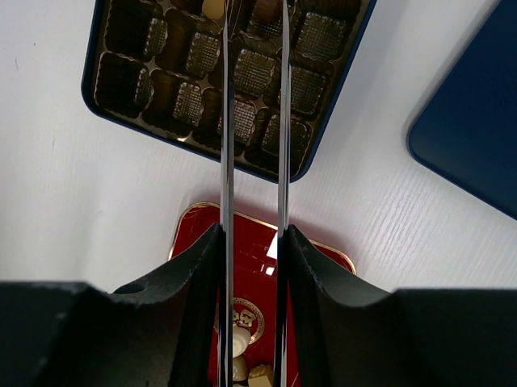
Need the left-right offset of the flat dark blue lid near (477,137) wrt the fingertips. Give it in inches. 6.9in right.
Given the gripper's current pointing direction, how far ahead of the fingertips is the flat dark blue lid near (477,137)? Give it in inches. 4.4in.
